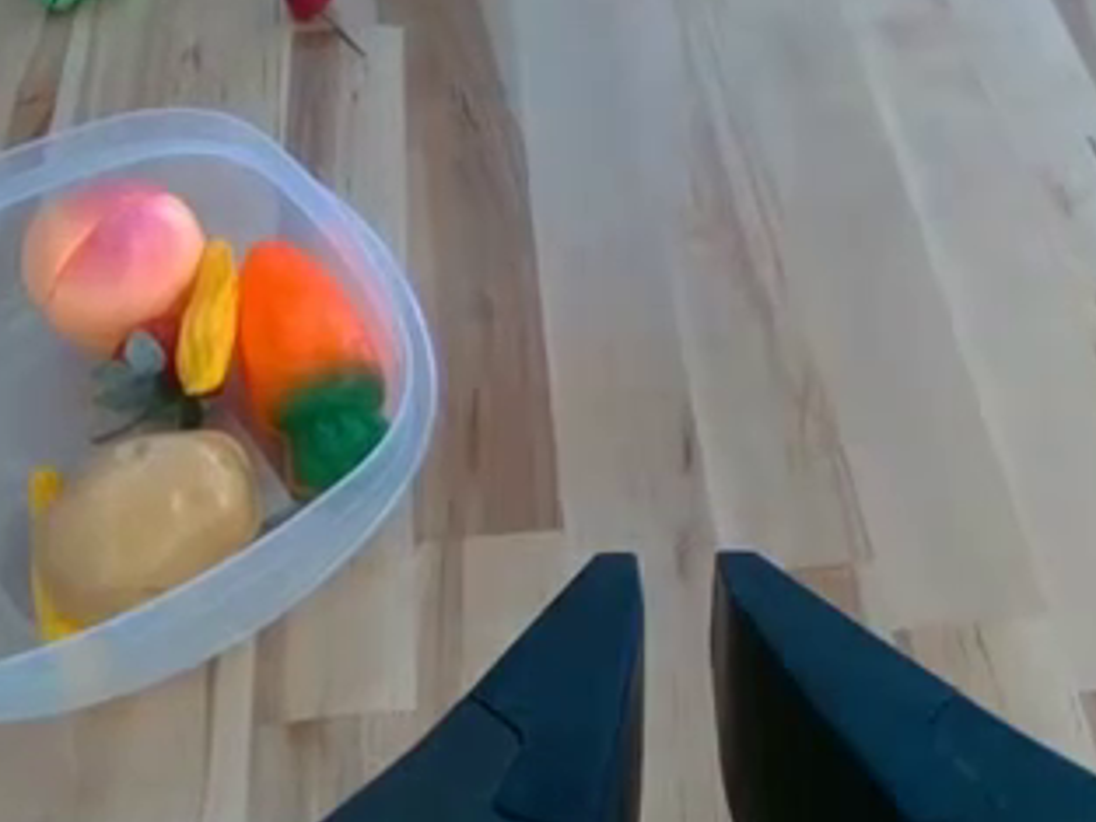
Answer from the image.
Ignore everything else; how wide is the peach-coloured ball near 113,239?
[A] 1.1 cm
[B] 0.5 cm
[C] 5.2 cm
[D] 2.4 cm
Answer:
C
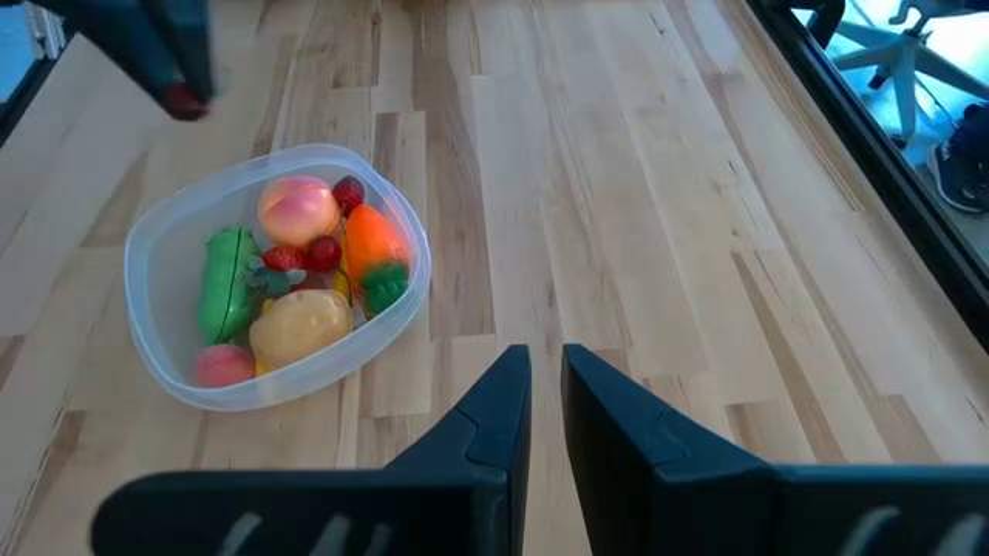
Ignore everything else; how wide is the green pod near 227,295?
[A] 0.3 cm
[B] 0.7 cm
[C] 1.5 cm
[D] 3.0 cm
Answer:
D
